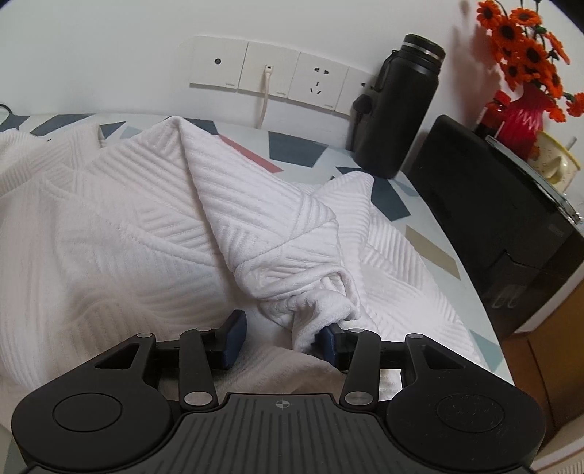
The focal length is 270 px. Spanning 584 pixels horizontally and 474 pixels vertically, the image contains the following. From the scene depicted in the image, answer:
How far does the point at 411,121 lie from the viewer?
36.0 cm

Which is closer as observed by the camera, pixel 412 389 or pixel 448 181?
pixel 412 389

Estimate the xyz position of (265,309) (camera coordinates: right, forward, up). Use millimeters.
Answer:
(-7, 130, -27)

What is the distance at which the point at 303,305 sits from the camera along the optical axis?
0.408ft

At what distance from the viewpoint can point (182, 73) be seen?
37.9 centimetres

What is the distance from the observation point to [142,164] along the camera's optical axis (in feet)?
0.482

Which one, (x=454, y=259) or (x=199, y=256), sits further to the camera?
(x=454, y=259)

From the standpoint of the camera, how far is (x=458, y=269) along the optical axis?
0.973 ft

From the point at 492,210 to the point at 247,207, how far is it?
13.58 inches

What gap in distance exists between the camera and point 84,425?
3.8cm

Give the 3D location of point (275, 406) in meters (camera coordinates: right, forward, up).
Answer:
(-0.001, 0.054, -0.035)

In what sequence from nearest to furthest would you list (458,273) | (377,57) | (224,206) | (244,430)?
(244,430) → (224,206) → (458,273) → (377,57)

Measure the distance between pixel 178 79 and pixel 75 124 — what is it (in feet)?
0.676

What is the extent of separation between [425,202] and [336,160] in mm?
177

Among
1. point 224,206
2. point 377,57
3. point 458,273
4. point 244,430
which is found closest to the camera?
point 244,430

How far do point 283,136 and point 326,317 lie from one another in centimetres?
40.3

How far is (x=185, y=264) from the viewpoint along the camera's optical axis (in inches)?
5.51

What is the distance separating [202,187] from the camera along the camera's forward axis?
0.137 meters

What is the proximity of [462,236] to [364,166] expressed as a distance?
200mm

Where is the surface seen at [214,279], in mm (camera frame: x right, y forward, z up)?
(-34, 139, -14)

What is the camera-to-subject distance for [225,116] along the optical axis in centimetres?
44.0

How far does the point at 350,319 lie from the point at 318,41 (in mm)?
449
